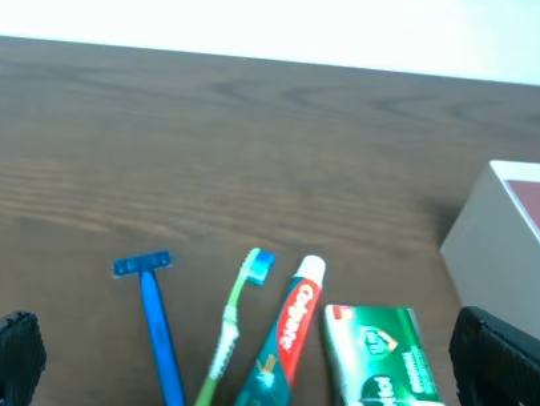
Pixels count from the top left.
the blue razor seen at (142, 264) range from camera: 302 millimeters
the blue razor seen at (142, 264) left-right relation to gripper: Left
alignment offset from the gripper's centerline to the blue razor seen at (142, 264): 64 millimeters to the left, then 114 millimeters down
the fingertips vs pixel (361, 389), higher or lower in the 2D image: Higher
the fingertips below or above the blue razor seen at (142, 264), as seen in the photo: Below
